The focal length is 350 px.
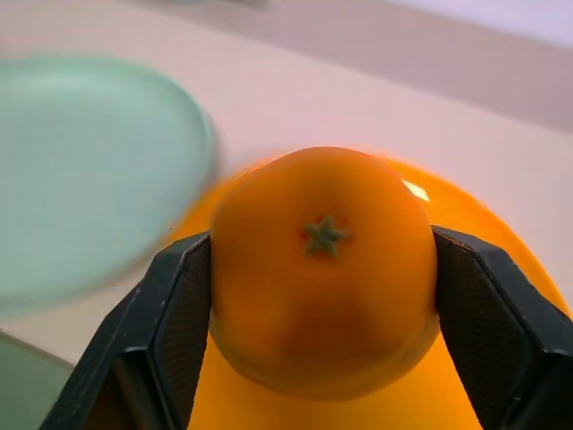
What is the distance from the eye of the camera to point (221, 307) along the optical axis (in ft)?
0.28

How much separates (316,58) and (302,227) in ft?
0.99

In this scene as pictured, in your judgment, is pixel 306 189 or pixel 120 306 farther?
pixel 306 189

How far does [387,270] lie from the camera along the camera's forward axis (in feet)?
0.26

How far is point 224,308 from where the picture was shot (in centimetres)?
8.6

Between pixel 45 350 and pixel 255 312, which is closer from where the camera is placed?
pixel 255 312

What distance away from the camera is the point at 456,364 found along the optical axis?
0.08 meters

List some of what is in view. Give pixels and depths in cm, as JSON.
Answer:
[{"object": "orange", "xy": [321, 268], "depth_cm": 8.1}]

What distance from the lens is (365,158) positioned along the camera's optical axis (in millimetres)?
95

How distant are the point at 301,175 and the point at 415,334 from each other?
0.05 metres

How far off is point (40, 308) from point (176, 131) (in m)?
0.13

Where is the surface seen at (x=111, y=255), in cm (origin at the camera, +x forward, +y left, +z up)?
(17.6, 8.5, -2.1)

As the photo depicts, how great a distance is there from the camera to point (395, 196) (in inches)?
3.44

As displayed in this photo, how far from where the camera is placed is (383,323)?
0.08m

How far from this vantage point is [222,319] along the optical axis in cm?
8.7

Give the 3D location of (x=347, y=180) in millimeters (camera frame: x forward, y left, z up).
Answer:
(88, -16, 8)

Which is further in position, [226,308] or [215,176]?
[215,176]

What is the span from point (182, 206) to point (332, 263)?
0.14 metres
